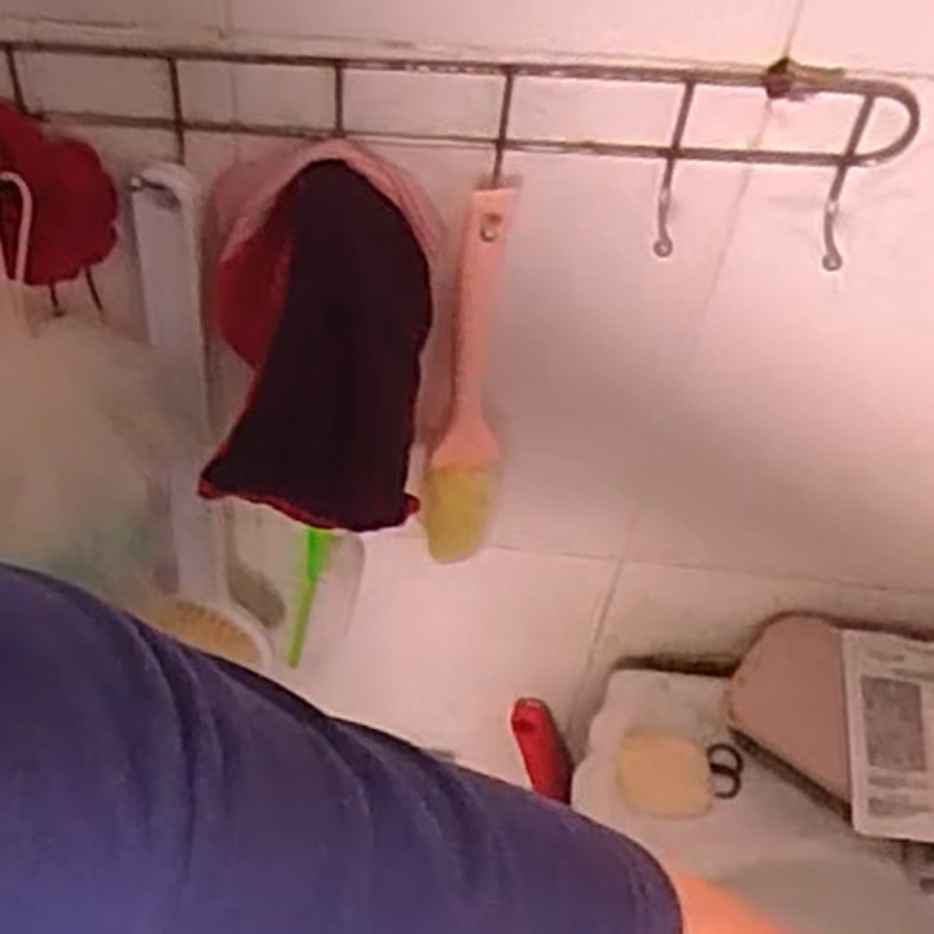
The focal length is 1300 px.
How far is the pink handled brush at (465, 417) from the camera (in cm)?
55.5
